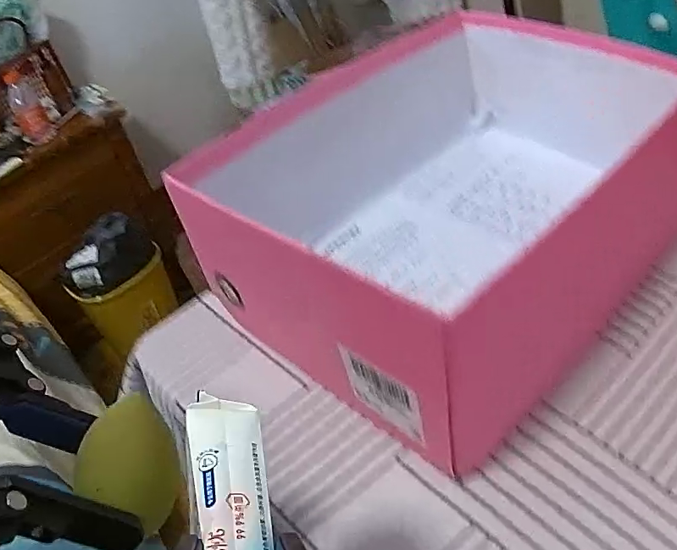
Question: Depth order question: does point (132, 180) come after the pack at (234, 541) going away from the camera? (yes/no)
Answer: Yes.

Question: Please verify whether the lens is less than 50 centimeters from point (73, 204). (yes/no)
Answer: No.

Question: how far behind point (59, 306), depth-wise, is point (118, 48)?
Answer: 25.0 centimeters.

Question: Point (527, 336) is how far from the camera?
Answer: 26.7 centimeters.

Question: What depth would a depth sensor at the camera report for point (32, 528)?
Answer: 17.0 centimeters.

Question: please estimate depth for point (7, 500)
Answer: 16.5 centimeters.

